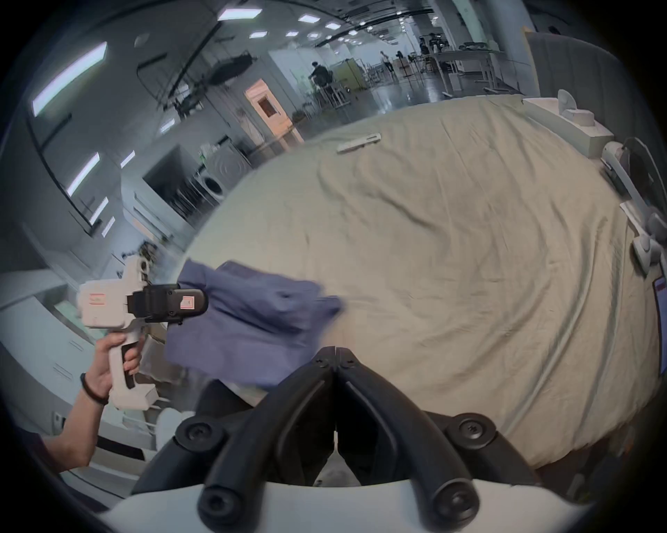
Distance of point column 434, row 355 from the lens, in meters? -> 0.180m
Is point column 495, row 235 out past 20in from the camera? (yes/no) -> no
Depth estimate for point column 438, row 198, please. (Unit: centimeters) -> 29.4cm
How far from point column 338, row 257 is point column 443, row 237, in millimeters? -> 167mm
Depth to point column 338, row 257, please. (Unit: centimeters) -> 32.7cm
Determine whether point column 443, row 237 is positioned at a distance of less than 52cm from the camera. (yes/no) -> yes
